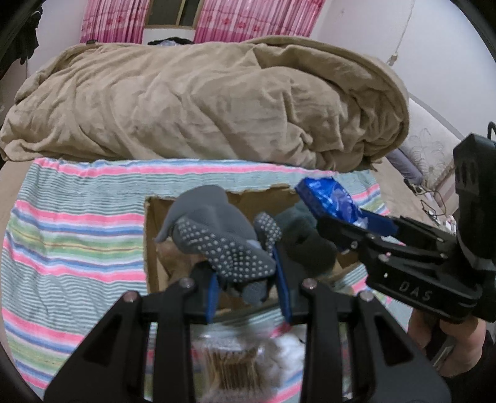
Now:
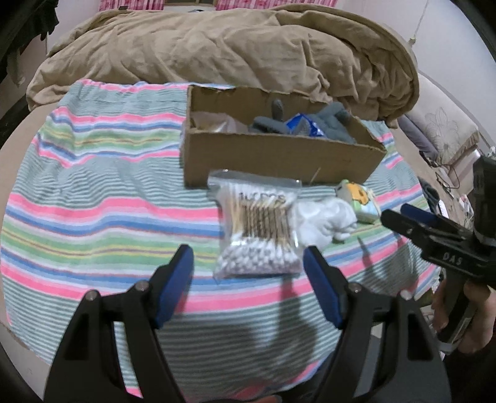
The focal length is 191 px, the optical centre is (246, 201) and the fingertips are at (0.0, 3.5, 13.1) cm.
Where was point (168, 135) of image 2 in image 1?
[135, 243]
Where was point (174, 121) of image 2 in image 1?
[138, 225]
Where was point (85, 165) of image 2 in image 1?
[60, 278]
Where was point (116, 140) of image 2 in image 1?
[83, 247]
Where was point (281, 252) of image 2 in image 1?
[252, 395]
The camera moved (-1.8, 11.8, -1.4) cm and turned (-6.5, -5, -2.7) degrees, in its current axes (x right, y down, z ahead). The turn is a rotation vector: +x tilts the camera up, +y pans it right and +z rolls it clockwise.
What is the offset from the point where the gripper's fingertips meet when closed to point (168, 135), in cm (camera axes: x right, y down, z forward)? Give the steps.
Match in image 1: (135, 243)
Lens distortion: too large to triangulate
Estimated depth ≈ 24.1 cm
Right of the camera ≈ -11.0 cm
Down from the camera ≈ -9.3 cm
From the fingertips = (right, down, depth) − fingertips = (-11.0, -9.3, 24.1) − (0.0, 3.5, 13.1) = (-11.0, -12.8, 11.0) cm
Between the fingers? no
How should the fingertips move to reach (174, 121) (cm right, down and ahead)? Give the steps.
Match in image 1: (138, 225)
Lens distortion: too large to triangulate
Estimated depth ≈ 25.2 cm
Right of the camera ≈ -10.8 cm
Down from the camera ≈ -11.9 cm
From the fingertips = (right, down, depth) − fingertips = (-10.8, -11.9, 25.2) − (0.0, 3.5, 13.1) = (-10.8, -15.4, 12.1) cm
Between the fingers? no
